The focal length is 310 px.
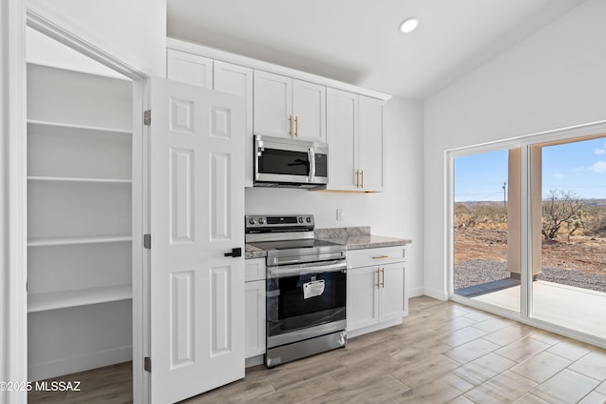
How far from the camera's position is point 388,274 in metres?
3.15

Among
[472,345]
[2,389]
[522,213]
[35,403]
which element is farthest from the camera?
[522,213]

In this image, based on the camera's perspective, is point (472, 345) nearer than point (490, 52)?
Yes

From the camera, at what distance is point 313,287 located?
8.66 ft

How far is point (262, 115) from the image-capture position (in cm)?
278

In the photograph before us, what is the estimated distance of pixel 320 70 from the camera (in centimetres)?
335

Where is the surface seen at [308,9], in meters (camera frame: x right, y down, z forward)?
(0.04, -1.61, 2.60)

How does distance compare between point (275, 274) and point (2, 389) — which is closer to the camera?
point (2, 389)

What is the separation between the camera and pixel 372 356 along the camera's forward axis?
2.63m

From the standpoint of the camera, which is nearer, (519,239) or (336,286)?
(336,286)

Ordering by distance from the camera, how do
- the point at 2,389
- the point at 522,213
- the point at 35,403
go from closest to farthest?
the point at 2,389, the point at 35,403, the point at 522,213

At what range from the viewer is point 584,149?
2.96 meters

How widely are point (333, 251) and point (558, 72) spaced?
2745 mm

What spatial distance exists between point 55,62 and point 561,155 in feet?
14.8

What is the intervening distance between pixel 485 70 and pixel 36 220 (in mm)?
4572

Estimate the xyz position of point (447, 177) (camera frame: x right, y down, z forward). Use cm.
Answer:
(192, -32, 414)

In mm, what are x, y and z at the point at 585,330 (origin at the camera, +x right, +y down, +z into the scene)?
(2635, 1196, 2917)

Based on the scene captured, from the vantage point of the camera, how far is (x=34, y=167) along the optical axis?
227 centimetres

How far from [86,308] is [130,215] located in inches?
30.9

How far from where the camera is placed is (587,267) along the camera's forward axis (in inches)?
116

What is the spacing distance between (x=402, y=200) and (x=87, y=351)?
3.69 meters

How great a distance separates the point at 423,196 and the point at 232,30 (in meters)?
3.18

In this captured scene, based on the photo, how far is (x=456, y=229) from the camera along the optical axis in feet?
13.4
